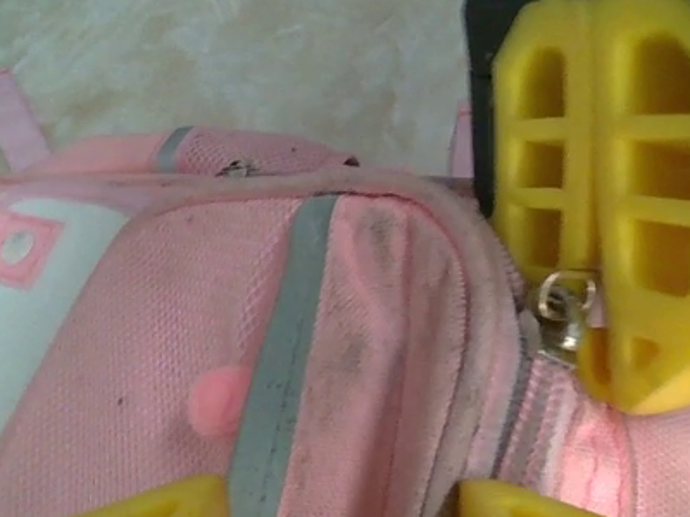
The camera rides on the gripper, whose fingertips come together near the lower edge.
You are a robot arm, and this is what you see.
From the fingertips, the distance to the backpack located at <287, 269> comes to 47 mm.
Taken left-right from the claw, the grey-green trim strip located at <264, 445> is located 12 mm left.
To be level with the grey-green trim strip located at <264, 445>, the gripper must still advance 17 mm.
